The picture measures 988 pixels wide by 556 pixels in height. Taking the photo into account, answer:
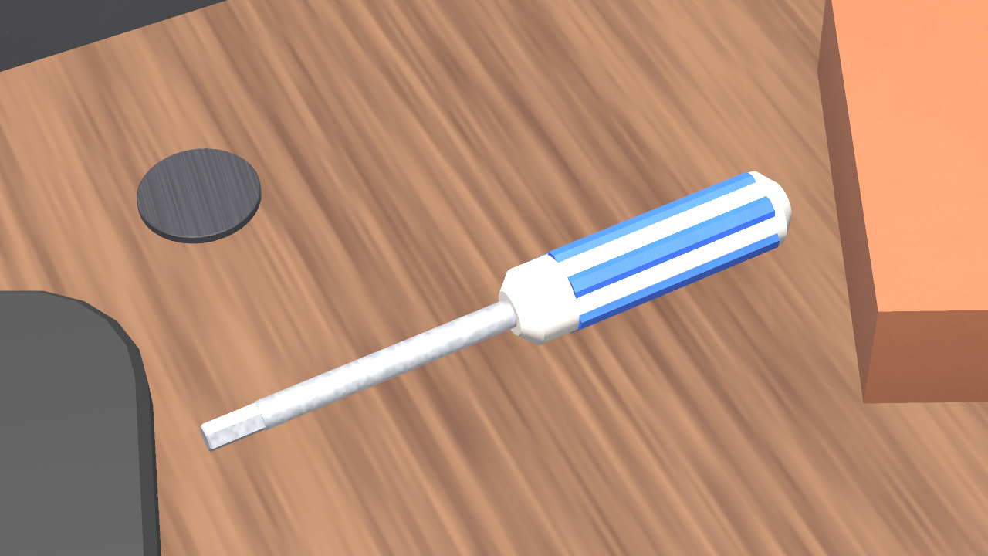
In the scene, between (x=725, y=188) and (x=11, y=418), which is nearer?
(x=11, y=418)

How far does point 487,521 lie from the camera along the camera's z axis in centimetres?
37.6

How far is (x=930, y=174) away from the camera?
39.4 cm

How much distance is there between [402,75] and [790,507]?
0.415 feet

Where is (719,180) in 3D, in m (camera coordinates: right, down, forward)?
(0.043, -0.019, 0.428)

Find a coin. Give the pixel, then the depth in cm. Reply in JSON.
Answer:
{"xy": [198, 195], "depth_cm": 42.5}

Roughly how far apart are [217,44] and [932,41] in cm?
14.2

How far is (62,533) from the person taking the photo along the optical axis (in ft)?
1.195

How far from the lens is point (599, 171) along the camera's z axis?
0.430 metres

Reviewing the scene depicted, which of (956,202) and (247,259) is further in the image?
(247,259)

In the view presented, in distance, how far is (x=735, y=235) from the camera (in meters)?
0.403

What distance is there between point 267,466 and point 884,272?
109 millimetres

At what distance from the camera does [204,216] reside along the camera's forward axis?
0.422 meters

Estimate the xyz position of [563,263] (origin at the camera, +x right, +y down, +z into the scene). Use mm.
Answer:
(12, -2, 394)

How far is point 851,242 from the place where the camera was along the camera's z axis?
0.403 m

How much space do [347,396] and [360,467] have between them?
0.012 meters

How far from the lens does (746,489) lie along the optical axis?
0.380m
